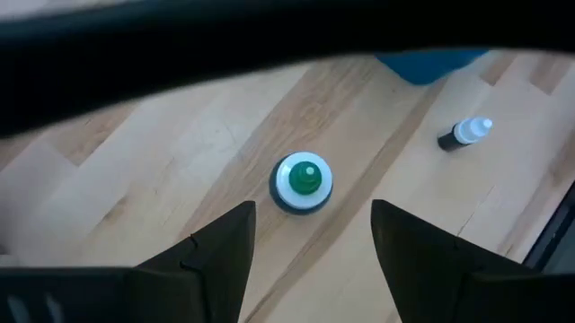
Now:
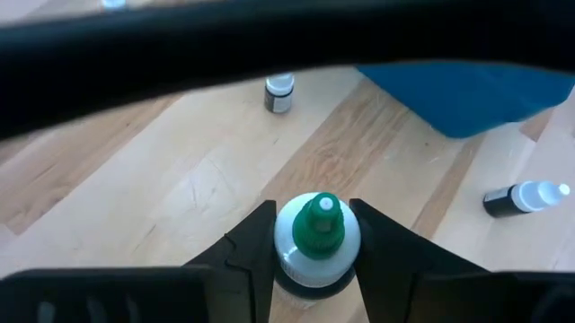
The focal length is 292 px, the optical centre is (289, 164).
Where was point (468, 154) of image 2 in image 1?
[429, 98]
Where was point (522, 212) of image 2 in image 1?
[463, 144]
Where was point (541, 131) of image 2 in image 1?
[498, 77]
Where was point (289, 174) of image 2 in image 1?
[276, 118]
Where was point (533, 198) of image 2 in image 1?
[468, 133]
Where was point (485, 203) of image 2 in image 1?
[438, 139]
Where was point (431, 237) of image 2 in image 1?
[387, 170]
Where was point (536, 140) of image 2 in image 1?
[493, 84]
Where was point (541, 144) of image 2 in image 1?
[497, 88]
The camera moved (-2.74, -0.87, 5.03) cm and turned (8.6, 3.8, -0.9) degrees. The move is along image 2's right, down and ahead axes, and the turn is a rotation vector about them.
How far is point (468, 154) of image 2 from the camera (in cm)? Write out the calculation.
Same point in image 1: (429, 98)
Lens distortion: small
Corrected for the turn = (429, 98) rotated by (-8.6, -3.8, 0.9) degrees = (404, 146)
Shift in x = 404 - 468 = -64 px
Pixels from centre = 404 - 289 = 115 px
Depth = (focal length * move right - pixels from centre * move ahead) / shift = (292 * (-2.74) - 115 * 5.03) / (-64) = (-800.08 - 578.45) / (-64) = -1378.53 / (-64) = 21.5 cm
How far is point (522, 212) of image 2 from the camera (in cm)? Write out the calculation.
Same point in image 1: (463, 144)
Lens distortion: small
Corrected for the turn = (463, 144) rotated by (-8.6, -3.8, 0.9) degrees = (438, 190)
Shift in x = 438 - 522 = -84 px
Pixels from centre = 438 - 289 = 149 px
Depth = (focal length * move right - pixels from centre * move ahead) / shift = (292 * (-2.74) - 149 * 5.03) / (-84) = (-800.08 - 749.47) / (-84) = -1549.55 / (-84) = 18.4 cm
